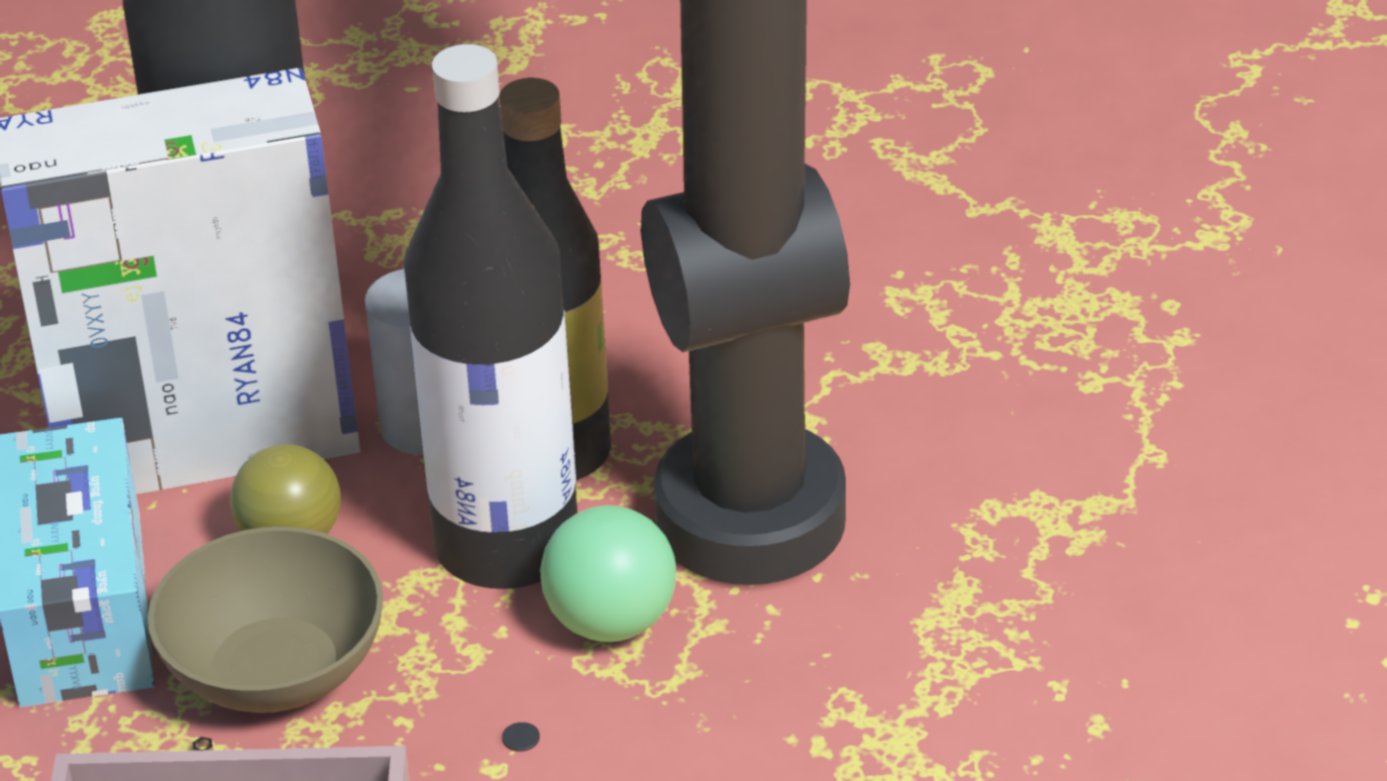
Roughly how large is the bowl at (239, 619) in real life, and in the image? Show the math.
Actual size: about 11.4 cm
Endpoints: (148, 619), (380, 619)
Size in the image = 380 - 148 = 232 px
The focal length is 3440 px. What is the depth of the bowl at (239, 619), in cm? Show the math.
Distance from the camera = focal length * actual size / size in the image = 3440 * 11.4 / 232 = 169.0 cm
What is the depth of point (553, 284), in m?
1.66
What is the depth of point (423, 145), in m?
2.06
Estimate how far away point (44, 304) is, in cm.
173.0
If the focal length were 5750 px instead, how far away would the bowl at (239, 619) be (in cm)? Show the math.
Distance from the camera = focal length * actual size / size in the image = 5750 * 11.4 / 232 = 282.5 cm
